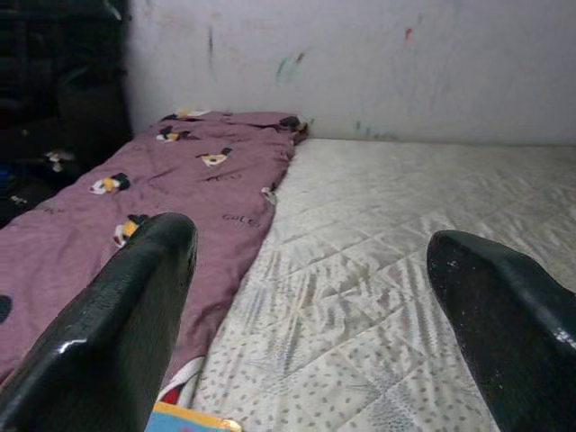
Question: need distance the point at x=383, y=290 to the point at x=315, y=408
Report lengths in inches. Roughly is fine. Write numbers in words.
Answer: Ten inches.

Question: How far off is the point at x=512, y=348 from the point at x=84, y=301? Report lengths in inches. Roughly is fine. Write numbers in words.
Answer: Three inches.

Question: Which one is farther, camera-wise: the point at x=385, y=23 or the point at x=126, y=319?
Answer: The point at x=385, y=23.

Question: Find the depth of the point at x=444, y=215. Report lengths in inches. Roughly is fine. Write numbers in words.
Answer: Thirty-five inches.

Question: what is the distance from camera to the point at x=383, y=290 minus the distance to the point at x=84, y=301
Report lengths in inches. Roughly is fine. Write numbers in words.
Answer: Twenty-three inches.

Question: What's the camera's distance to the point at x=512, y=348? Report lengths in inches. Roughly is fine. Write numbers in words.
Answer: Three inches.

